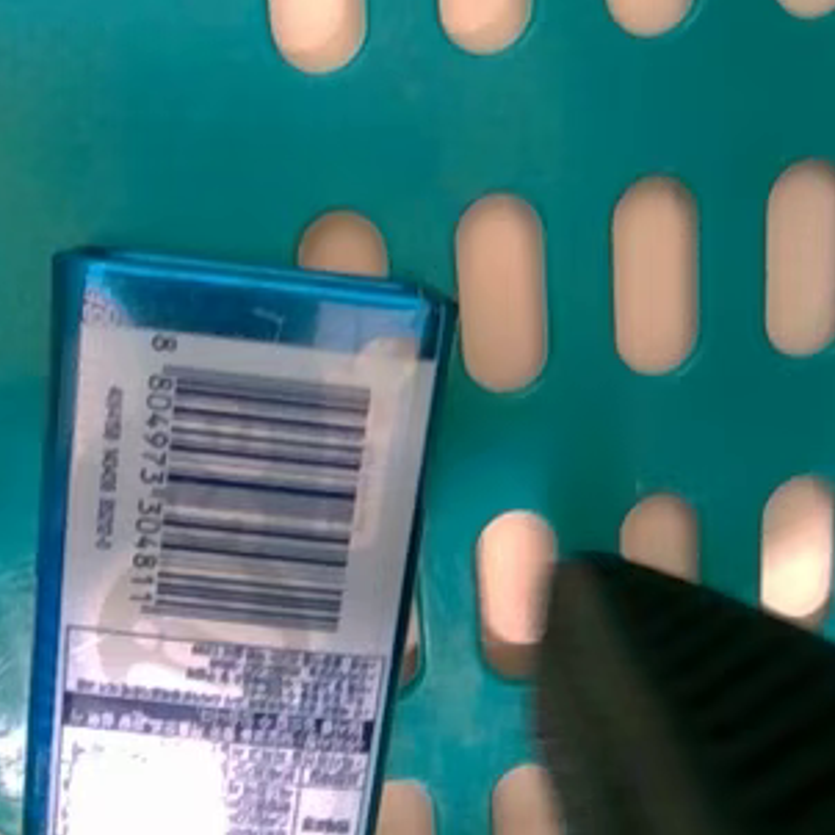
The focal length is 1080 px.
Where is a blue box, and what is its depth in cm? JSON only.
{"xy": [230, 623], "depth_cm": 11.4}
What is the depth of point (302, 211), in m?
0.121
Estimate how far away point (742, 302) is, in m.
0.126
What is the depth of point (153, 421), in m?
0.108
